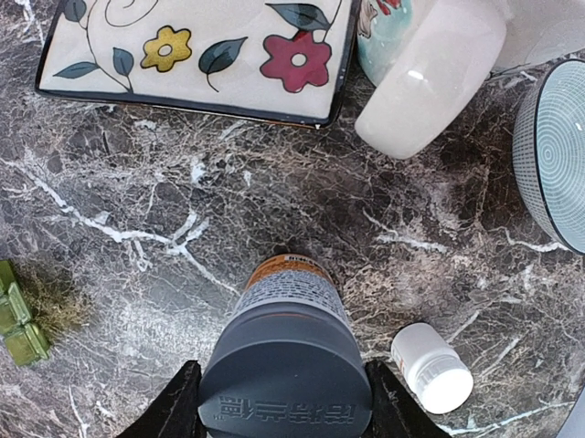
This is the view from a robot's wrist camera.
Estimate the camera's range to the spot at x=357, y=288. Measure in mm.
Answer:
182 millimeters
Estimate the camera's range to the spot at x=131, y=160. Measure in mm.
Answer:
180 millimeters
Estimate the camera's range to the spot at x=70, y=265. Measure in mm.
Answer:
189 millimeters
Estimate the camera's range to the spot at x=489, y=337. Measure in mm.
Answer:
182 millimeters
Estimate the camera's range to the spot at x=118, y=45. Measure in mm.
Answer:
163 millimeters
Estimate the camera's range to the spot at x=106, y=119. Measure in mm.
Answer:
178 millimeters
